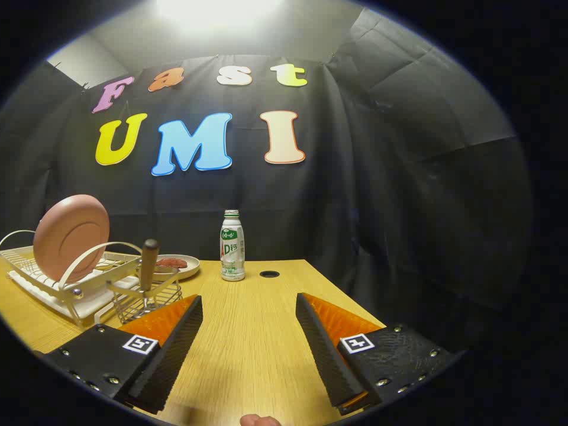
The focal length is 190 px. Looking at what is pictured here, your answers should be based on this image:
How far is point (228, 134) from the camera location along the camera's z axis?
2.313 feet

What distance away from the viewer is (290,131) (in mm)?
744

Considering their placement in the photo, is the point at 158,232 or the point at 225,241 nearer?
the point at 225,241

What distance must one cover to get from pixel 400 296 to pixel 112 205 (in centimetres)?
120.1

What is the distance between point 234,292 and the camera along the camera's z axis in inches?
14.19

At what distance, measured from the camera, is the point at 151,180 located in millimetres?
647

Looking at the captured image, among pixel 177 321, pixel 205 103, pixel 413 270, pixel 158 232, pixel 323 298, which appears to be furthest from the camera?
pixel 205 103

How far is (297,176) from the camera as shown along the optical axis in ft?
2.421

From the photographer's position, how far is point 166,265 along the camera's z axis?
46.8cm

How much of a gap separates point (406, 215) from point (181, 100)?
3.560ft

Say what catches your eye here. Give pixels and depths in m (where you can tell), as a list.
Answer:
- wooden worktop [247, 331]: 0.214 m
- pink plate [71, 236]
- dish rack [64, 284]

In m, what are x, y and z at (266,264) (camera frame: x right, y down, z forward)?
(-0.055, 0.196, 0.625)

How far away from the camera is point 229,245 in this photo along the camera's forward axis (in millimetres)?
429

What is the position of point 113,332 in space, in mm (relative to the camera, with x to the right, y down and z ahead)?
(-82, 70, 49)

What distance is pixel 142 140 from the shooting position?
0.644 meters

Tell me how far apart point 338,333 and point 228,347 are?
0.163 meters

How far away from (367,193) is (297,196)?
0.275 meters

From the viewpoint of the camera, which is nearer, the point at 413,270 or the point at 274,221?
the point at 413,270
